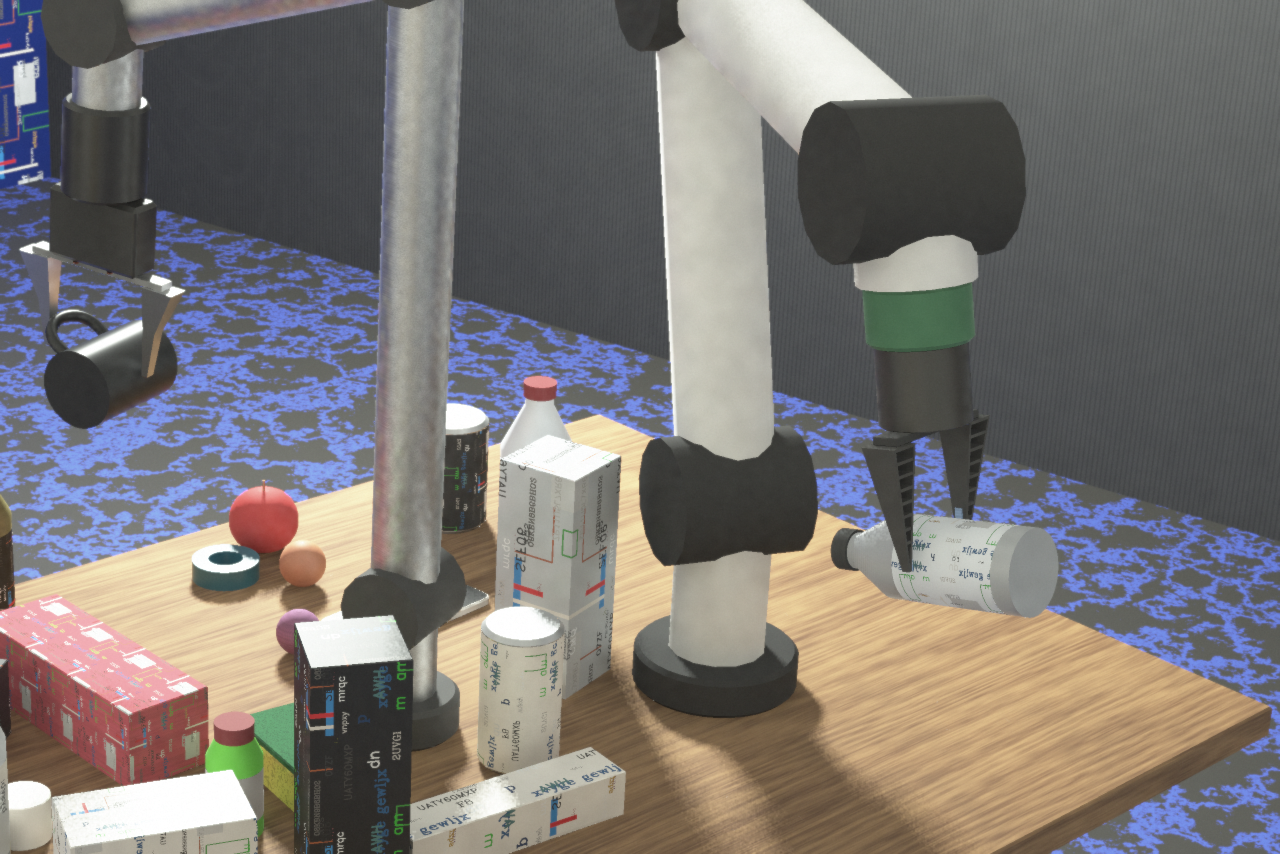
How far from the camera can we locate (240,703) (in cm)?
203.0

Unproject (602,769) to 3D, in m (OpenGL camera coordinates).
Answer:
(-0.029, -0.264, -1.881)

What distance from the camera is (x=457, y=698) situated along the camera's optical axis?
1.991 meters

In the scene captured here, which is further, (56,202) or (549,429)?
(549,429)

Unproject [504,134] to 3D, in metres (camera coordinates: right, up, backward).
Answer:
(-0.292, 0.631, -5.266)

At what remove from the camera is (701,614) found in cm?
204.8

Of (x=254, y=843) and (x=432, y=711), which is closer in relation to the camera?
(x=254, y=843)

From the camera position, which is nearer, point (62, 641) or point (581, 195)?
point (62, 641)

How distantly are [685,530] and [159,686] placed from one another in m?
0.436

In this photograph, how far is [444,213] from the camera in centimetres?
182.7

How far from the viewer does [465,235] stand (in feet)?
17.753

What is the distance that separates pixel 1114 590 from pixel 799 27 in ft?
8.435

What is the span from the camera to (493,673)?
191.1cm

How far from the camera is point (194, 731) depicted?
1916mm

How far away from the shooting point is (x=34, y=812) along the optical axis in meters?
1.794

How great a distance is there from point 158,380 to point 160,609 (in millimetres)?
256

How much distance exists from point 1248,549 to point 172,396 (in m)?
2.080
